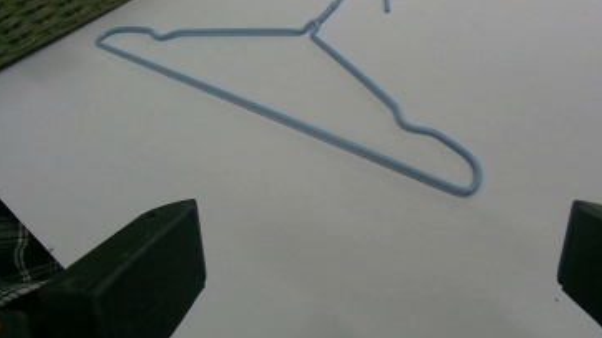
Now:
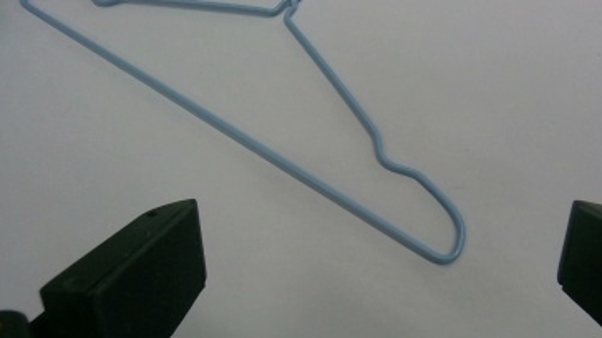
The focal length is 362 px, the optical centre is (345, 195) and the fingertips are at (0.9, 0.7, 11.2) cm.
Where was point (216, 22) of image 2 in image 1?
[254, 42]
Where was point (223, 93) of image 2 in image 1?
[262, 89]
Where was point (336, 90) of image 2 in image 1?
[358, 79]
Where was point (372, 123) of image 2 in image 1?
[390, 98]
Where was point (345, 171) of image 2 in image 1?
[371, 135]
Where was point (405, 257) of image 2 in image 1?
[430, 193]
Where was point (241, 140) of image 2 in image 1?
[280, 119]
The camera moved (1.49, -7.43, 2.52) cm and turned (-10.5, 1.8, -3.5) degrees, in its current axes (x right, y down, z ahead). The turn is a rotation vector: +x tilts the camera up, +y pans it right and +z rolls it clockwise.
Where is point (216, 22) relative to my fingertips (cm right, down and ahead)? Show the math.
Match in image 1: (254, 42)
Lens distortion: small
Corrected for the turn = (254, 42) rotated by (10.5, -1.8, 3.5) degrees = (244, -52)
Shift in y = -52 - 22 = -74 px
Pixels from centre = -52 - 195 = -247 px
Depth = (focal length × move down - pixels from centre × move ahead) / shift = (362 × (-7.43) - (-247) × 2.52) / (-74) = (-2689.66 - (-622.44)) / (-74) = -2067.22 / (-74) = 27.9 cm
Right of the camera ≈ -10.1 cm
Down from the camera ≈ -13.5 cm
Offset = (right, down, depth) - fingertips = (-10.1, -13.5, 27.9) - (0.9, 0.7, 11.2) = (-11.0, -14.2, 16.7) cm
If I closed now, would that point be between the fingertips? no
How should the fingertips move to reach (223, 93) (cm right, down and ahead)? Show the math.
Match in image 1: (262, 89)
Lens distortion: small
Corrected for the turn = (262, 89) rotated by (10.5, -1.8, 3.5) degrees = (252, 5)
Shift in y = 5 - 93 = -88 px
Pixels from centre = 5 - 195 = -190 px
Depth = (focal length × move down - pixels from centre × move ahead) / shift = (362 × (-7.43) - (-190) × 2.52) / (-88) = (-2689.66 - (-478.8)) / (-88) = -2210.86 / (-88) = 25.1 cm
Right of the camera = (x - centre x) × depth / focal length = (223 - 345) × 25.1 / 362 = -8.5 cm
Down from the camera = (y - centre y) × depth / focal length = (93 - 195) × 25.1 / 362 = -7.1 cm
Offset = (right, down, depth) - fingertips = (-8.5, -7.1, 25.1) - (0.9, 0.7, 11.2) = (-9.4, -7.8, 13.9) cm
If I closed now, would that point be between the fingertips? no
